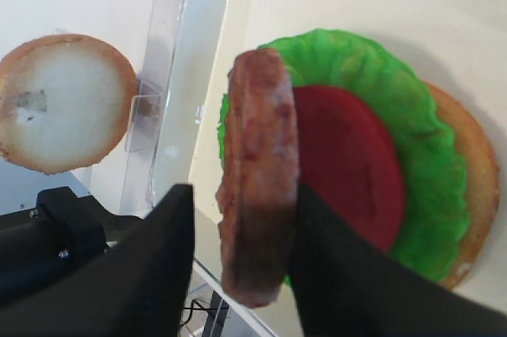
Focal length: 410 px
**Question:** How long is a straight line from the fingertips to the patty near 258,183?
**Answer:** 0.6 inches

